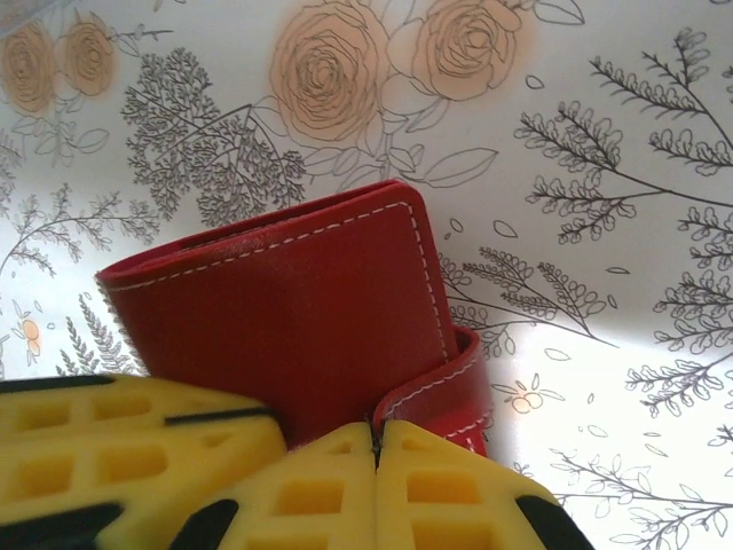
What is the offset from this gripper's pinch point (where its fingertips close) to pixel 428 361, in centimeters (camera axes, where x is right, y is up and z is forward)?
(1.2, 1.6, 0.9)

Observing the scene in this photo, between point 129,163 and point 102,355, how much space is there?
95mm

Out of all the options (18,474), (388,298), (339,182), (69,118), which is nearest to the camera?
(18,474)

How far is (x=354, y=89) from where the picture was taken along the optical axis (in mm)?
129

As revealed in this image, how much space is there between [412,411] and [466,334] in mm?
29

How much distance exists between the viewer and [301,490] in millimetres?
71

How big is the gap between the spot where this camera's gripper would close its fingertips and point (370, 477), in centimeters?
2.6

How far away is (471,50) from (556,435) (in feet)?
0.352

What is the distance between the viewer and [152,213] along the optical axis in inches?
6.88

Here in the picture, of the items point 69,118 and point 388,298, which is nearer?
point 388,298

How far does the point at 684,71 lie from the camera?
0.097 m

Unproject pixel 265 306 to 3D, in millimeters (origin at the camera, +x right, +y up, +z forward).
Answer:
(-21, -6, 89)

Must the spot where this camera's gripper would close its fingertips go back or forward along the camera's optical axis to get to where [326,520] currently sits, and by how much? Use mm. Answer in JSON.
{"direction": "back", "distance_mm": 35}

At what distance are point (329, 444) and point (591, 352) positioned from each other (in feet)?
0.250

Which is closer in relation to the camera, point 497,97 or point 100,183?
point 497,97

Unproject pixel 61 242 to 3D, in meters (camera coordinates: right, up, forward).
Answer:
(-0.142, 0.015, 0.204)

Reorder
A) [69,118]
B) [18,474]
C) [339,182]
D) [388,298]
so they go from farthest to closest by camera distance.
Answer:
1. [69,118]
2. [339,182]
3. [388,298]
4. [18,474]

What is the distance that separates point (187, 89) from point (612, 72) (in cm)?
13.2

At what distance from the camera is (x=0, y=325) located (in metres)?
0.243

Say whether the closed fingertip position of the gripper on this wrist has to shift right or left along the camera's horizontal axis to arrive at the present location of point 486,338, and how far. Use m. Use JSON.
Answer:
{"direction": "right", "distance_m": 0.032}

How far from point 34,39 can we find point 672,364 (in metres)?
0.254

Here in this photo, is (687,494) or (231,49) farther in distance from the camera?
(231,49)

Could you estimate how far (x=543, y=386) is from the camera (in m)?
0.125

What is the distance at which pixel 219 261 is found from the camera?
8.5 centimetres

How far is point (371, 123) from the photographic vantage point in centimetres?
12.9

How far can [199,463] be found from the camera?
0.074m

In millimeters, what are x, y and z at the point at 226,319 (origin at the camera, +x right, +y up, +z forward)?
(-29, -9, 90)
